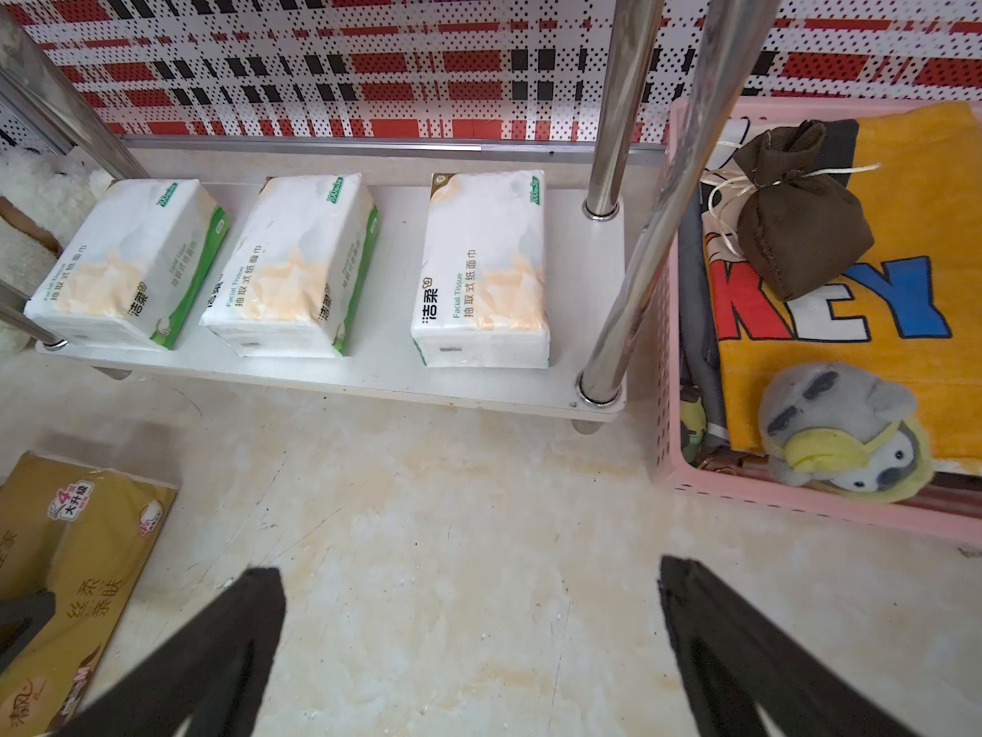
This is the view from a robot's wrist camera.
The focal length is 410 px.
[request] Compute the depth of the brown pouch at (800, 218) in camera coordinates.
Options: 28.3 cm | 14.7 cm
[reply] 28.3 cm
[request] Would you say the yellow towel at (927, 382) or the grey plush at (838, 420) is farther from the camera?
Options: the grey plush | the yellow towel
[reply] the yellow towel
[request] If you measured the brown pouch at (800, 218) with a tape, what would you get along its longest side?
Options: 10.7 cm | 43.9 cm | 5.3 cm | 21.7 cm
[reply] 10.7 cm
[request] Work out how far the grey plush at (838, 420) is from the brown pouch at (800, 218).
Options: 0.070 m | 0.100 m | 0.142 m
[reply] 0.142 m
